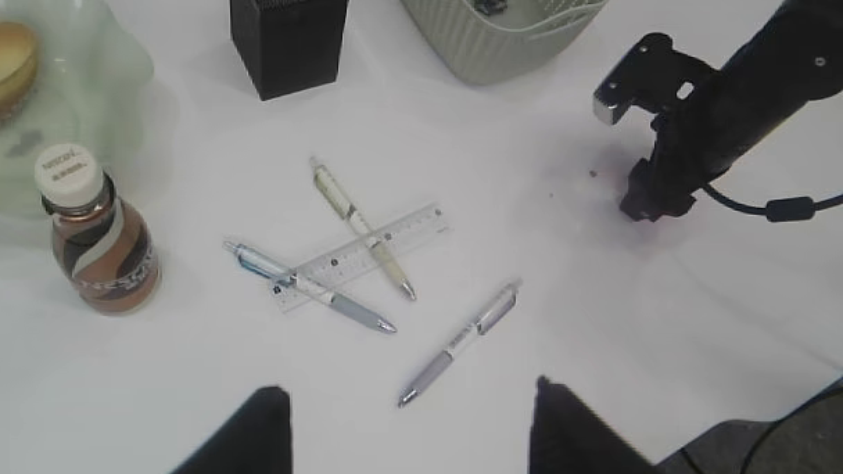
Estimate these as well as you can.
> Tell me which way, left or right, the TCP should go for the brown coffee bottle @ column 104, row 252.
Left.
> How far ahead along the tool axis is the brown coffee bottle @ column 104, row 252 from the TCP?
Roughly 28.2 centimetres.
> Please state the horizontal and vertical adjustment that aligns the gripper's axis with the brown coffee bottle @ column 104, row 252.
18.2 centimetres to the left / 7.5 centimetres down.
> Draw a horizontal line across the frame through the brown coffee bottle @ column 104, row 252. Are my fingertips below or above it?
Below.
